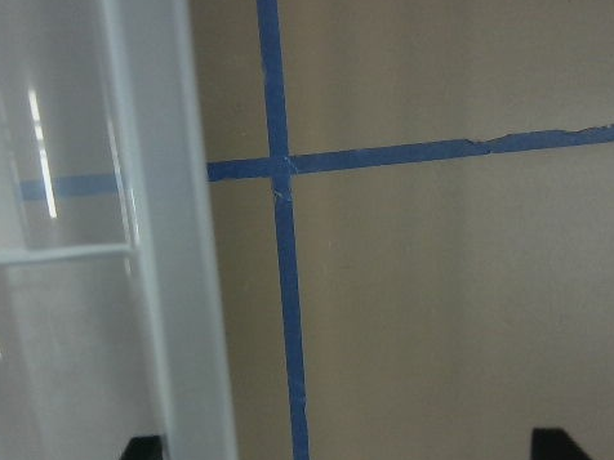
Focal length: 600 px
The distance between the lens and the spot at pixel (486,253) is 0.35 m.
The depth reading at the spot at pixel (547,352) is 0.37 m.
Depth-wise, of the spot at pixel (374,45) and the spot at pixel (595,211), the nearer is the spot at pixel (374,45).
